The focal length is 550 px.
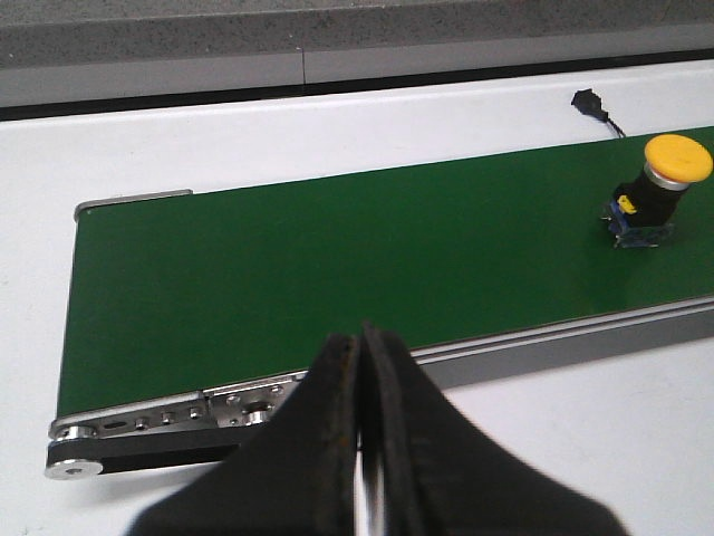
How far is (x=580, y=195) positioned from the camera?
40.2 cm

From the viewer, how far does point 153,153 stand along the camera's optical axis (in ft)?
1.664

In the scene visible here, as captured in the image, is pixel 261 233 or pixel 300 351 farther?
pixel 261 233

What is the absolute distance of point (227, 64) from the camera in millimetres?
526

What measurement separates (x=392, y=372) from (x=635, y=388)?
356 mm

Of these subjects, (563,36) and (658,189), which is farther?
(563,36)

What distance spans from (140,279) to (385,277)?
0.155 m

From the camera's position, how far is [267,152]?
515 mm

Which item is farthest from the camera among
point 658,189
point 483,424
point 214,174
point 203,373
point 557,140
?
point 557,140

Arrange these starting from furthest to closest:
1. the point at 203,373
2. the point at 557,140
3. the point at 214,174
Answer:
1. the point at 557,140
2. the point at 214,174
3. the point at 203,373

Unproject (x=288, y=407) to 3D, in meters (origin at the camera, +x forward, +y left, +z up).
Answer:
(0.085, 0.011, -0.025)

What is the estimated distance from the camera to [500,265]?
1.188 feet

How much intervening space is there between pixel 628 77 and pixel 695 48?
0.322 ft

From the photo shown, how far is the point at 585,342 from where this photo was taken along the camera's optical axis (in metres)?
0.369

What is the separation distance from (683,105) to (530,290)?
1.220 ft

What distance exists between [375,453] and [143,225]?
1.033ft

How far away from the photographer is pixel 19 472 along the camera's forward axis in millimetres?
337

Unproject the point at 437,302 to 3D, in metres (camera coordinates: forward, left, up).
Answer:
(0.344, -0.050, -0.037)

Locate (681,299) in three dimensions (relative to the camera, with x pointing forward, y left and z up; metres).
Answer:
(0.351, -0.206, -0.036)

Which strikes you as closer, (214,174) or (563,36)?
(214,174)

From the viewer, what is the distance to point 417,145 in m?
0.529

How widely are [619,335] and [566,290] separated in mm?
59

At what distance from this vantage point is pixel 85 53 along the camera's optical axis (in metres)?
0.488
